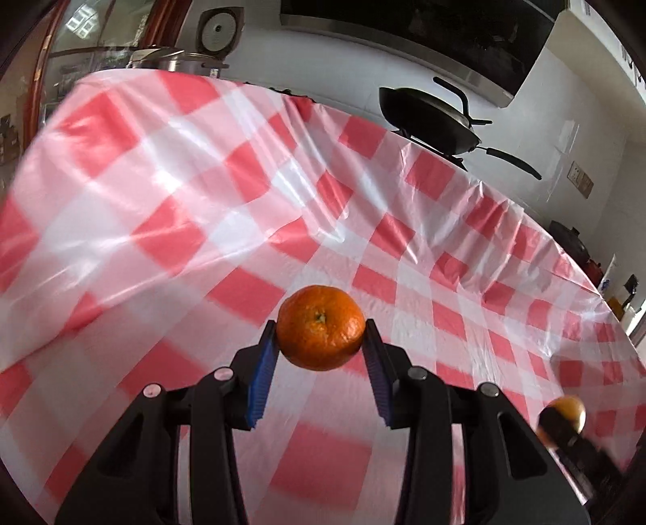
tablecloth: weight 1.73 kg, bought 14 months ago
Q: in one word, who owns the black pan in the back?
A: unknown
Q: What's the z-distance of the spot at <137, 253> from the camera in centimeters? Just the number.
A: 16.1
Q: Please tell me the depth of the black wok @ <428, 116> as seen from the camera. Measure in centimeters. Just the number.
A: 46.2
Q: Is the red-and-white checked tablecloth @ <181, 202> more in the foreground than the orange mandarin @ <321, 326>? Answer yes or no.
A: No.
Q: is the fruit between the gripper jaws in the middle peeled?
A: no, it still has its skin on.
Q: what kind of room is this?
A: a kitchen
Q: how about the spot at <291, 259>, is it farther than 68 cm from the camera
Answer yes or no.
A: No.
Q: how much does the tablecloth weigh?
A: the tablecloth weighs 1.73 kg.
